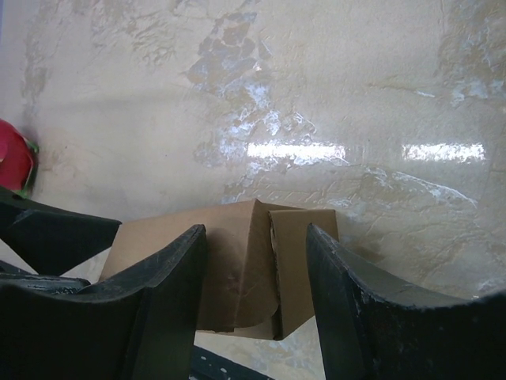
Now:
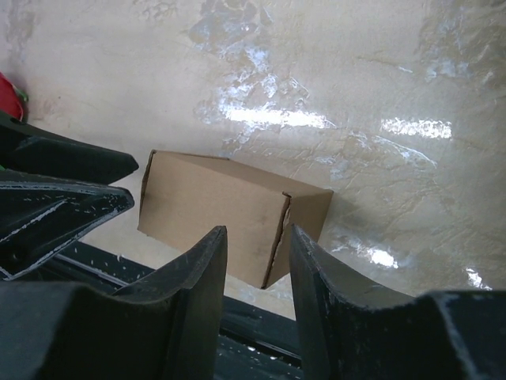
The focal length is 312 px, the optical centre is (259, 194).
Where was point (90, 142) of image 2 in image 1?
[94, 190]
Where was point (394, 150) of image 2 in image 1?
[421, 187]
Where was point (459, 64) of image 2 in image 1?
[492, 83]
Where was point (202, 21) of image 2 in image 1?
[199, 61]
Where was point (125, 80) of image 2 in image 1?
[126, 126]
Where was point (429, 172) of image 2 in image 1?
[468, 213]
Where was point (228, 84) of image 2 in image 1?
[228, 123]
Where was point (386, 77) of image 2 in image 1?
[403, 104]
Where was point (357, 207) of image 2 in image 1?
[382, 258]
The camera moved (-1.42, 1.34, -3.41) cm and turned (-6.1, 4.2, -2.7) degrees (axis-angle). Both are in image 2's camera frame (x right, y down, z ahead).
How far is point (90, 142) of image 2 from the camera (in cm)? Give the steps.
In image 1: (94, 190)
Lens distortion: small
Corrected for the turn = (94, 190) rotated by (6.1, -4.2, 2.7) degrees = (63, 147)
Disparity in x = 63 − 90 = -27 px
Pixels from centre = 63 − 259 = -196 px
Depth = (focal length × move right − pixels from centre × move ahead) / disparity = (312 × (-1.42) − (-196) × (-3.41)) / (-27) = (-443.04 − 668.36) / (-27) = -1111.4 / (-27) = 41.2 cm
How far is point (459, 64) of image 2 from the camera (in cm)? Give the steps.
In image 1: (492, 83)
Lens distortion: small
Corrected for the turn = (492, 83) rotated by (6.1, -4.2, 2.7) degrees = (472, 62)
Disparity in x = 472 − 459 = 13 px
Pixels from centre = 472 − 259 = 213 px
Depth = (focal length × move right − pixels from centre × move ahead) / disparity = (312 × (-1.42) − 213 × (-3.41)) / 13 = (-443.04 − (-726.33)) / 13 = 283.29 / 13 = 21.8 cm
